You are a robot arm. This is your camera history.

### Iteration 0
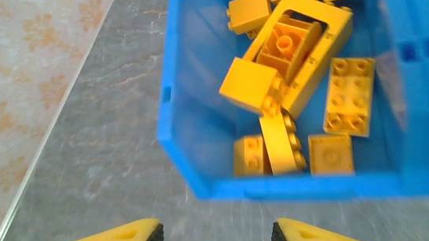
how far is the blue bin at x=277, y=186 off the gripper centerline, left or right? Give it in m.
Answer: 0.04m right.
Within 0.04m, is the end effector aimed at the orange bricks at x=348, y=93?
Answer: No.

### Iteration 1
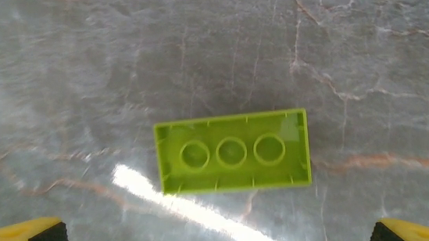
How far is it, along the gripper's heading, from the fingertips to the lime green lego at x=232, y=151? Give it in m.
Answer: 0.04m.

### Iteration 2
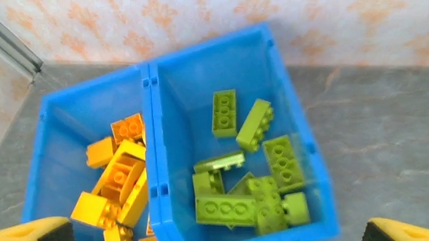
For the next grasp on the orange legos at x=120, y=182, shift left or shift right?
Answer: Left.
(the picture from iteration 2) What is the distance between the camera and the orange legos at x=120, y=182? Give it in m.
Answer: 0.39m.
